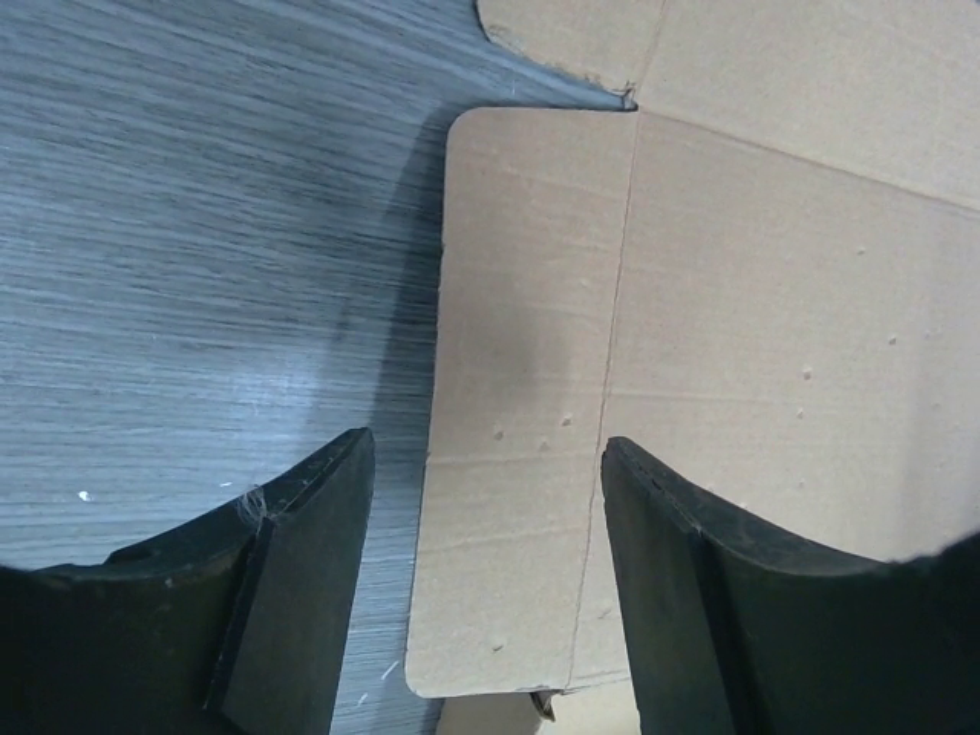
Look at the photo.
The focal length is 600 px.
Input: Tell me whether the cardboard @ x=723, y=274 is left or right of the end effector.
Output: Right, as far as I can tell.
